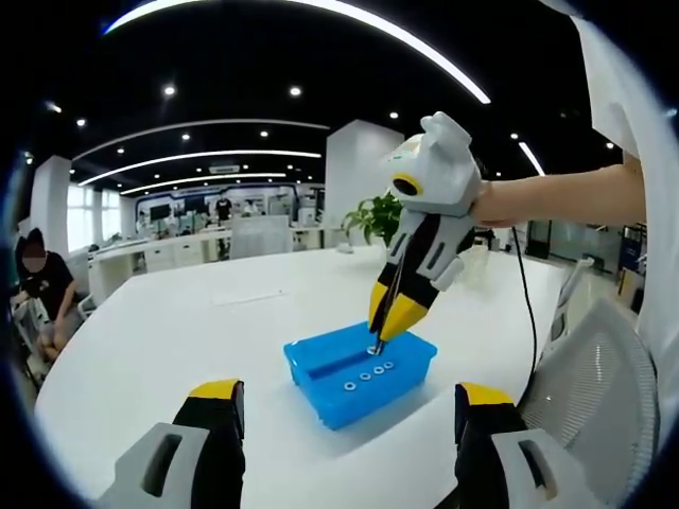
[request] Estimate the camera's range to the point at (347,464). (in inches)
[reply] The point at (347,464) is at a depth of 6.2 inches.
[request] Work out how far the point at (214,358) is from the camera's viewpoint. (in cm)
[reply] The point at (214,358) has a depth from the camera of 30.2 centimeters.
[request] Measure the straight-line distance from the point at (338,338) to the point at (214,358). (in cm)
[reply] The estimated distance from the point at (214,358) to the point at (338,338) is 21.3 centimeters.
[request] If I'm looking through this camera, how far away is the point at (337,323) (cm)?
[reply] From where the picture was taken, the point at (337,323) is about 44.7 centimeters away.
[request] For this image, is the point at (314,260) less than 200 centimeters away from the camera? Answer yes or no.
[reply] Yes
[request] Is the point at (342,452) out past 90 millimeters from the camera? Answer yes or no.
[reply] Yes
